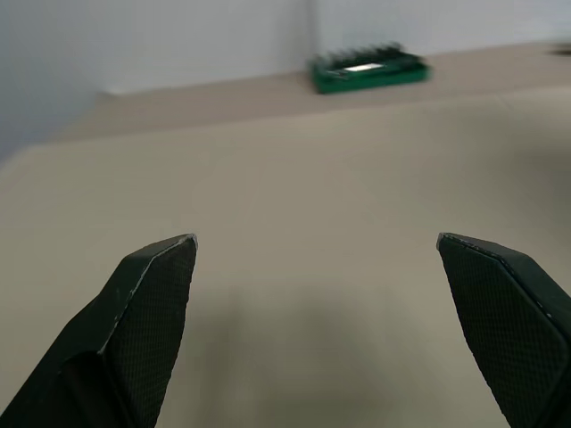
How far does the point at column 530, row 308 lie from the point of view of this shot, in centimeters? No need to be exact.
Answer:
about 6 cm
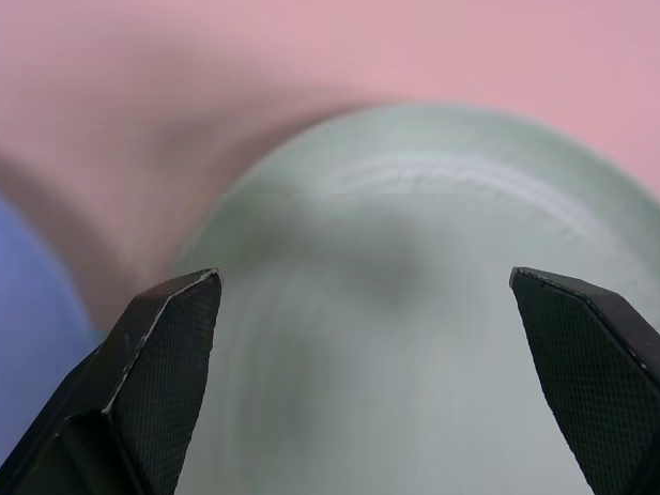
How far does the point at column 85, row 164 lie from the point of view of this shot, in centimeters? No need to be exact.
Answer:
about 13 cm
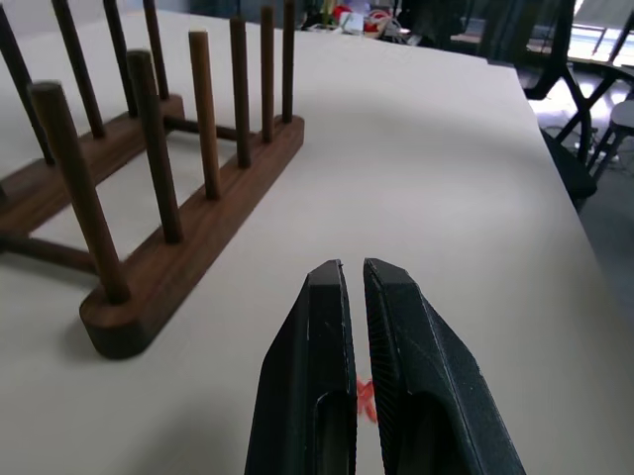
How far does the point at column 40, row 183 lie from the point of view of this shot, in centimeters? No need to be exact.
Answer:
about 20 cm
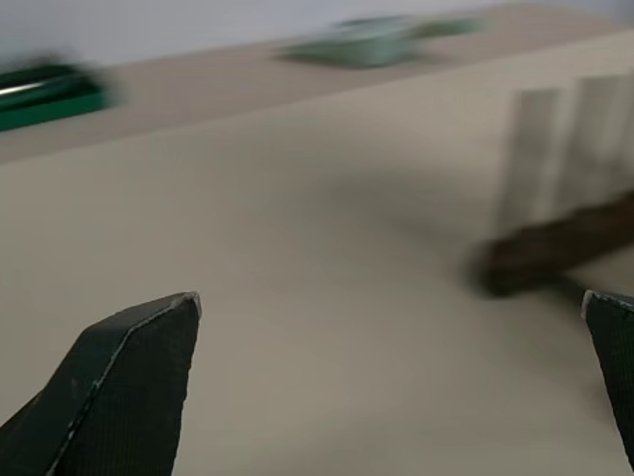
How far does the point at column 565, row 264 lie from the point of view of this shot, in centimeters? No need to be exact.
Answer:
about 26 cm
